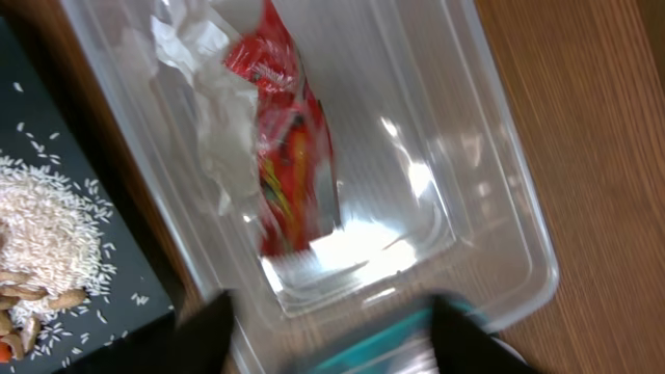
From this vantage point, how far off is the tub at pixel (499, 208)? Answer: ~21.9 centimetres
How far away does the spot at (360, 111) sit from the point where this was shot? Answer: ~27.4 centimetres
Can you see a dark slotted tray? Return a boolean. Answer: False
